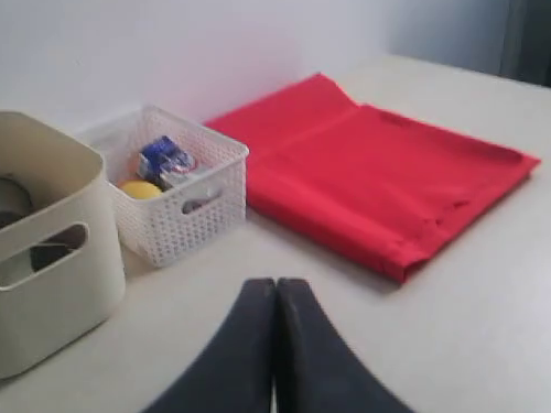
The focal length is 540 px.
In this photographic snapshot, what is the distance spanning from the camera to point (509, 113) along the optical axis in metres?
0.822

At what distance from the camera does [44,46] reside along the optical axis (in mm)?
594

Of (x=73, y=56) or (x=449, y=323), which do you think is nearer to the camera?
(x=449, y=323)

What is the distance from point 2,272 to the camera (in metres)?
0.418

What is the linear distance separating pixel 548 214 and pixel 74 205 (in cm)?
49.3

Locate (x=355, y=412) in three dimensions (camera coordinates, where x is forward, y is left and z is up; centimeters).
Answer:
(7.0, -1.0, -2.6)

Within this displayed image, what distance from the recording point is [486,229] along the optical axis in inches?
23.21

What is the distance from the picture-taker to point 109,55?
0.654 metres

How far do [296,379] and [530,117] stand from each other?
32.99 inches

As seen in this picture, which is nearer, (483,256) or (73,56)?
(483,256)

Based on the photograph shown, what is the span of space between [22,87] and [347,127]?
17.62 inches

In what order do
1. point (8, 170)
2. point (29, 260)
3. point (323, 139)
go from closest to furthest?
point (29, 260), point (8, 170), point (323, 139)

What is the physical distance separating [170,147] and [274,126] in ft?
0.736

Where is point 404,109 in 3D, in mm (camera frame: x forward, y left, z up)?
(863, -208, 156)

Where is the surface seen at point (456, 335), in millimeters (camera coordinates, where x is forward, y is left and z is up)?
(472, -154, -109)

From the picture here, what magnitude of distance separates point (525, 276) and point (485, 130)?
31.9 cm

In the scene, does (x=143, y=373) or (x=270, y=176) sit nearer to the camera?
(x=143, y=373)

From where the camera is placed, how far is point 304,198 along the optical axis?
2.113 ft

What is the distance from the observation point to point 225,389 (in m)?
0.075

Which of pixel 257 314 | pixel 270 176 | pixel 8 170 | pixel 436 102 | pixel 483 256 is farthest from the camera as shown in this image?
pixel 436 102

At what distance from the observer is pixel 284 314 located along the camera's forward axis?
0.323 feet

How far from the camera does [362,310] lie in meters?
0.503

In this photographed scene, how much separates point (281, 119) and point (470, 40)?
27.84 inches
